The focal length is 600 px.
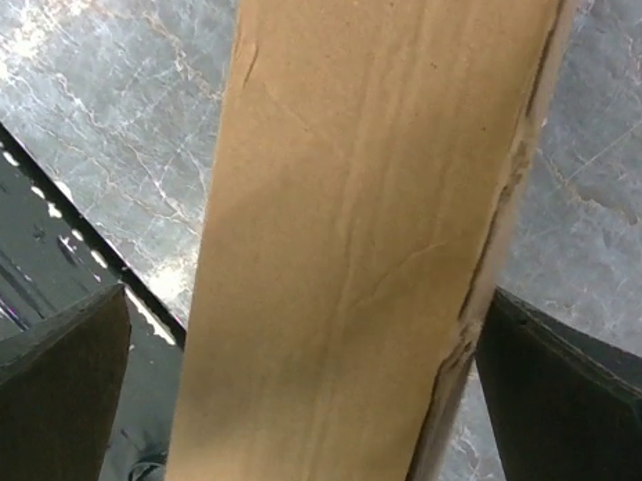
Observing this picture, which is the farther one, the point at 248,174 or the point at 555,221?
the point at 555,221

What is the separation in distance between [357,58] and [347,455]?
3.40 inches

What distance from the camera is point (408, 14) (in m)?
0.11

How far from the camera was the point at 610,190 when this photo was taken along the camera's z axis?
12.48 inches

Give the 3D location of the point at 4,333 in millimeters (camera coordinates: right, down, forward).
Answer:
(-172, 51, 320)

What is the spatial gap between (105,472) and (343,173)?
30.4 centimetres

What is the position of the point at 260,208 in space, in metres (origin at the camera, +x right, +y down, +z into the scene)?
(-0.013, -0.007, 0.124)

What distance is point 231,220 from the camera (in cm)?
12.6

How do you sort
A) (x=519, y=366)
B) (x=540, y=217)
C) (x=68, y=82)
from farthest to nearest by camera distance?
(x=540, y=217) > (x=68, y=82) > (x=519, y=366)

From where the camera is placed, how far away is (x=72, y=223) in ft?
1.01

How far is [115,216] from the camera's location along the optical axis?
1.010 ft

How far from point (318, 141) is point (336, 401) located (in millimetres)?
57

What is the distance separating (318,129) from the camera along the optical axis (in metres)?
0.12

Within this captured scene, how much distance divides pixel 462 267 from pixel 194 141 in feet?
0.68

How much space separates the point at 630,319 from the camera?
0.34 metres

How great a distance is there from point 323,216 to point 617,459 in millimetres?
66

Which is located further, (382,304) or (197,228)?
(197,228)

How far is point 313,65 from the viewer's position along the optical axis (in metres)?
0.12

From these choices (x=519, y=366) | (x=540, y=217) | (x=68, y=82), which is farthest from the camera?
(x=540, y=217)

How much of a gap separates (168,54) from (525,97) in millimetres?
216

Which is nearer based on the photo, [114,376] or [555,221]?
[114,376]

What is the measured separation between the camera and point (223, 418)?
0.456 ft

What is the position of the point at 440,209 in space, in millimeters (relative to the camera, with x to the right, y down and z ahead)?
(23, -6, 118)
